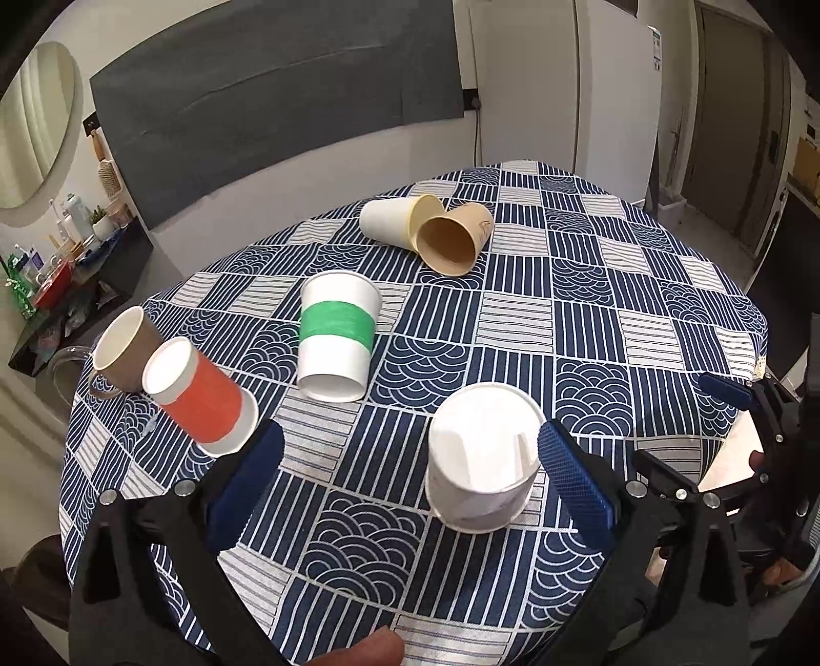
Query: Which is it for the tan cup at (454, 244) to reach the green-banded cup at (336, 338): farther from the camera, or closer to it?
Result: Closer
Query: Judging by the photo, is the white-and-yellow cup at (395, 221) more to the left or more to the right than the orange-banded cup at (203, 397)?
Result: Right
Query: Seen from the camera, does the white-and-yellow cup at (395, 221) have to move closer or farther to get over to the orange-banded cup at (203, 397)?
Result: Closer
